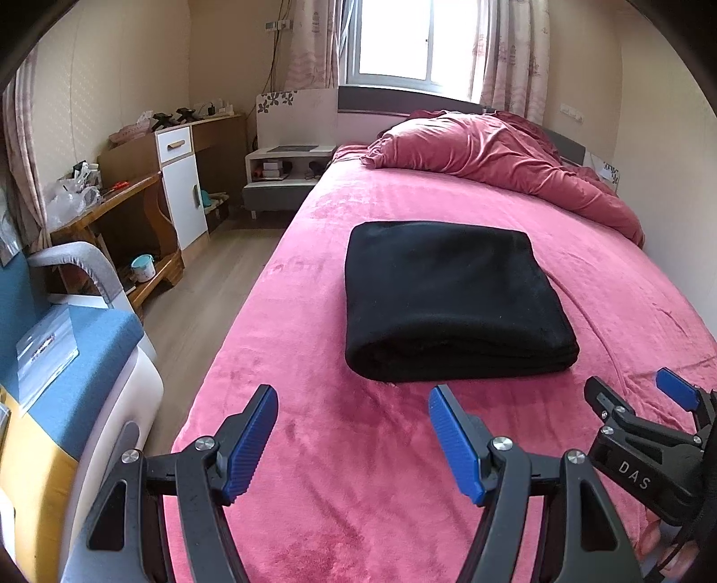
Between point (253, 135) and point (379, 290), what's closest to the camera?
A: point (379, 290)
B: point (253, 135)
A
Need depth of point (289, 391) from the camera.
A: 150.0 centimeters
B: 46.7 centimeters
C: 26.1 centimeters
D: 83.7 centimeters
C
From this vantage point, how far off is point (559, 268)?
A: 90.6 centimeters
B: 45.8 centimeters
B
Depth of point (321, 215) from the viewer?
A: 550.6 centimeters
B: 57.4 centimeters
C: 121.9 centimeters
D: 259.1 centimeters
B
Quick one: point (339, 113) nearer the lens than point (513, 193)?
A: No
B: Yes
A
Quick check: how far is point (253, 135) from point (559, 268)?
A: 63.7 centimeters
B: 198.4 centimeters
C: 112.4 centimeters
B
